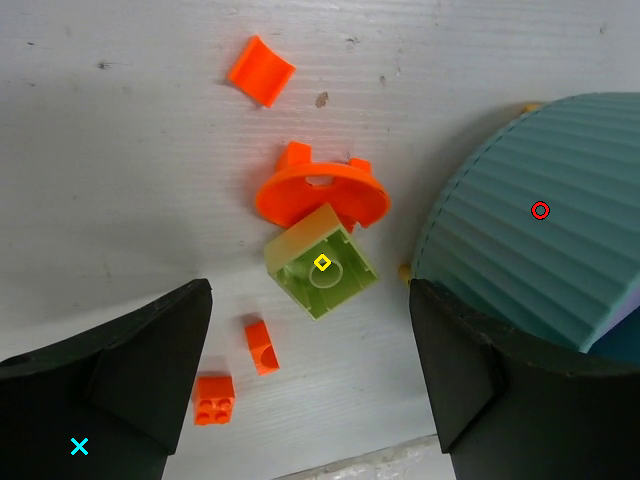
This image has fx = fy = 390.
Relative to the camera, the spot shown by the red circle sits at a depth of 12.0cm.
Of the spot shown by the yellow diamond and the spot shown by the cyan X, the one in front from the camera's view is the spot shown by the cyan X.
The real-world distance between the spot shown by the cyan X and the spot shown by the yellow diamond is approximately 9.1cm.
